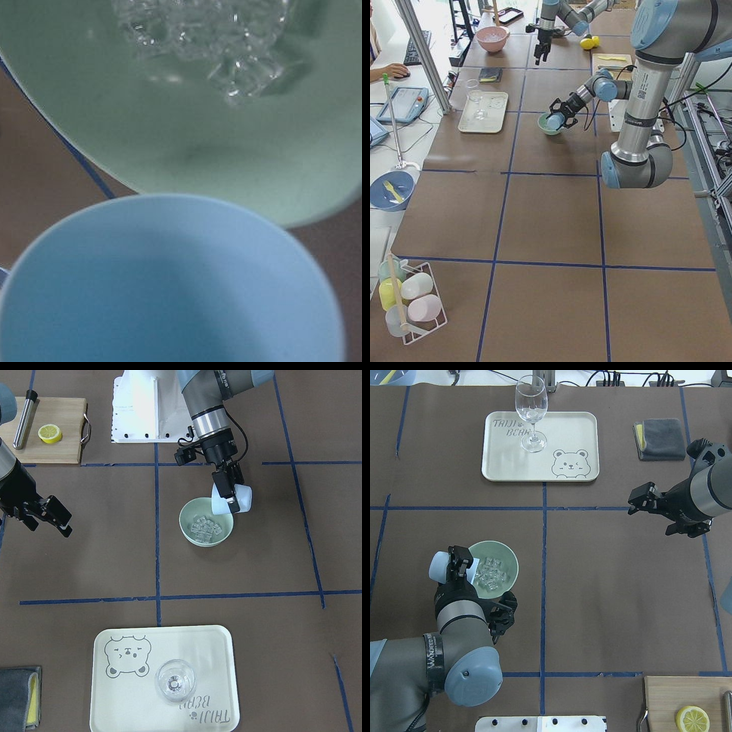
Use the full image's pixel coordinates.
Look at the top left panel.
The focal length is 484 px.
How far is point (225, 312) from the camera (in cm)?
16.4
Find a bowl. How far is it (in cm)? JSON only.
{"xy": [55, 71], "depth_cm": 19.1}
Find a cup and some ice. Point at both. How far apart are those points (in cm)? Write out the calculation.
Cup: pixel (170, 288), depth: about 17.0 cm
Ice: pixel (211, 7), depth: about 17.6 cm
Offset in the image plane: about 10.2 cm
Depth offset = 17.6 - 17.0 = 0.6 cm
Distance = sqrt(offset in the image plane^2 + depth offset^2) = sqrt(10.2^2 + 0.6^2) = 10.2 cm
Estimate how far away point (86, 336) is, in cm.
16.6
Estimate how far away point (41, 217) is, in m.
0.468
